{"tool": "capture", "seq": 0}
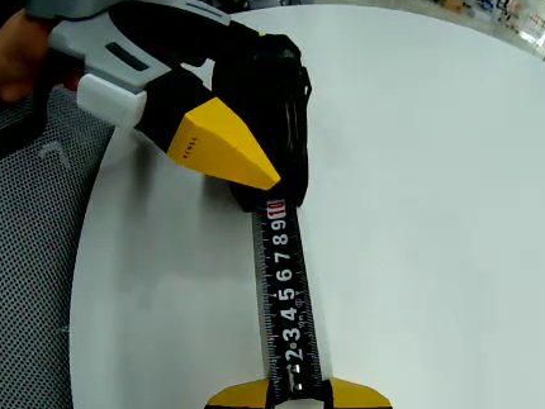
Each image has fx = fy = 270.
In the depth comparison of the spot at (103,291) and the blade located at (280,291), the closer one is the blade located at (280,291).
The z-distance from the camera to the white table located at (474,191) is 0.155 m.
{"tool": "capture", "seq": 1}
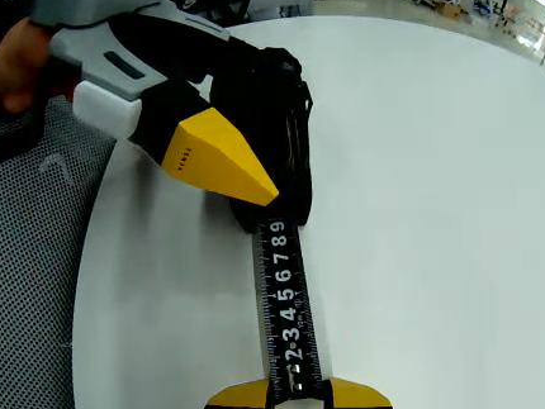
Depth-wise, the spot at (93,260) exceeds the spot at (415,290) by 0.040 m.
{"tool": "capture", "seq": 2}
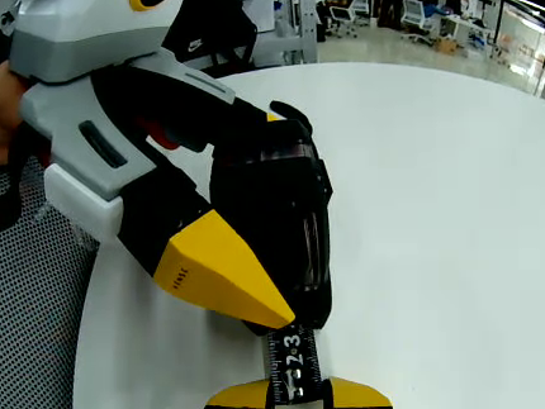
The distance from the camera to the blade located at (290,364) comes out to 0.100 m.
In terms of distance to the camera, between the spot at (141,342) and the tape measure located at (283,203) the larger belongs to the spot at (141,342).
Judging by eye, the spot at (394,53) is 2.697 m from the camera.
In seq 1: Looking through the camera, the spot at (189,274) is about 0.153 m away.
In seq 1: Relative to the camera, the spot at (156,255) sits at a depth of 0.163 m.
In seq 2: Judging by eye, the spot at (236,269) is 0.093 m from the camera.
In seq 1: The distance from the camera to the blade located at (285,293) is 0.118 m.
